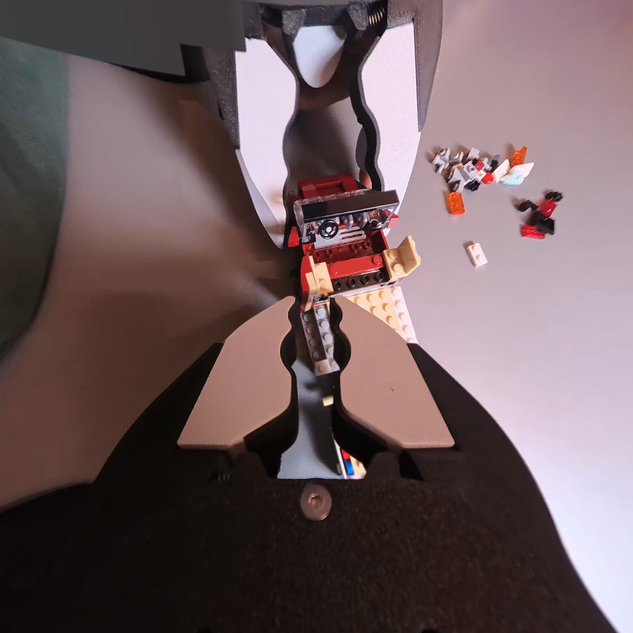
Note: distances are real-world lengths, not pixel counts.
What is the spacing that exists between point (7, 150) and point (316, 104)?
0.603ft

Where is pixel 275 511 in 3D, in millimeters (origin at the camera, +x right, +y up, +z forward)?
(-7, -35, 48)

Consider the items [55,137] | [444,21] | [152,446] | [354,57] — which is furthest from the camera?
[444,21]

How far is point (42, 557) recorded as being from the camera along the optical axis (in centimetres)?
13.0

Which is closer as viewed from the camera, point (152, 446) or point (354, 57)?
point (152, 446)

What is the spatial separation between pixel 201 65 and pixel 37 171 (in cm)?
13.4

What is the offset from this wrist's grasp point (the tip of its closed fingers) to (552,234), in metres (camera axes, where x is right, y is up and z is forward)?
(0.175, 0.052, 0.053)

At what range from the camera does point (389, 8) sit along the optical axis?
0.113 metres

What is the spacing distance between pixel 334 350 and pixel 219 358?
45 millimetres

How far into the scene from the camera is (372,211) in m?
0.130

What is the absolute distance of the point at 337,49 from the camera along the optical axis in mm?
133

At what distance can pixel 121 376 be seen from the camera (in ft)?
0.541

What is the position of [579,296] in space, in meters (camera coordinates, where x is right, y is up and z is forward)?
(0.194, 0.015, 0.196)

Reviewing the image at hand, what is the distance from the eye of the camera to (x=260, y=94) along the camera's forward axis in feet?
0.398

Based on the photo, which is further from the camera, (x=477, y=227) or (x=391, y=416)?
(x=477, y=227)

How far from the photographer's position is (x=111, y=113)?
0.643 ft

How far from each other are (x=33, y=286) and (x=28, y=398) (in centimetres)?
6.8

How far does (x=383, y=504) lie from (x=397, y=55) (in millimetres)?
171

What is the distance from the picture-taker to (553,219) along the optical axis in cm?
19.9

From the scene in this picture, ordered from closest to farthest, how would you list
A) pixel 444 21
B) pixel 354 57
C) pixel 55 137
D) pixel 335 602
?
pixel 335 602
pixel 354 57
pixel 55 137
pixel 444 21

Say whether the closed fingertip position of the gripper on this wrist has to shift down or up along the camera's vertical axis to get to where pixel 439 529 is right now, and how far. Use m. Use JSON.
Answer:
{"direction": "down", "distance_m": 0.045}

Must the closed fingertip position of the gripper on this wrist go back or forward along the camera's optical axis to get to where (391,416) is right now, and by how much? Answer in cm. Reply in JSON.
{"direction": "back", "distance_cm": 7.4}

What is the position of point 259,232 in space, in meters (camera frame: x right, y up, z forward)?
(-0.040, 0.060, 0.188)

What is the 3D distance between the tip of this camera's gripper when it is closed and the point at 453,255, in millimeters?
119

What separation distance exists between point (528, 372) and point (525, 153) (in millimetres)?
166

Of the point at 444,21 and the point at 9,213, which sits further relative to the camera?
the point at 444,21

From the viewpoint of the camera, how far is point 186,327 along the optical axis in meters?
0.173
